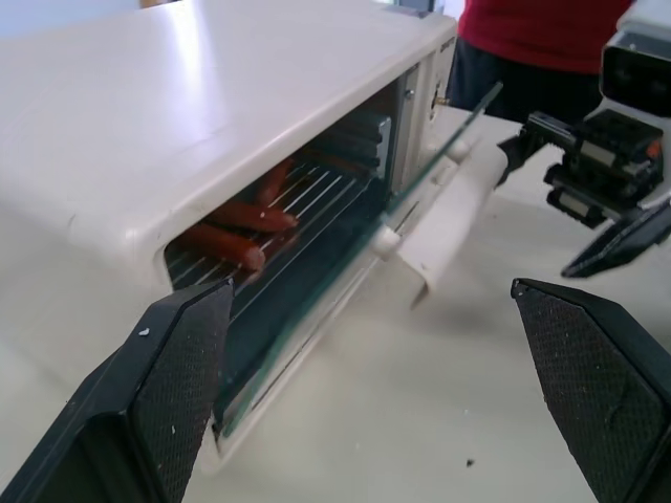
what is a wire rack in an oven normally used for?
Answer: It holds food up so heat can circulate around it while cooking.
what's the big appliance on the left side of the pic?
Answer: a toaster oven
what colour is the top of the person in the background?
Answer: red
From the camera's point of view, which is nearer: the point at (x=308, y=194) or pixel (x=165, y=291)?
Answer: pixel (x=165, y=291)
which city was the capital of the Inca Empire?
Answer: Cusco
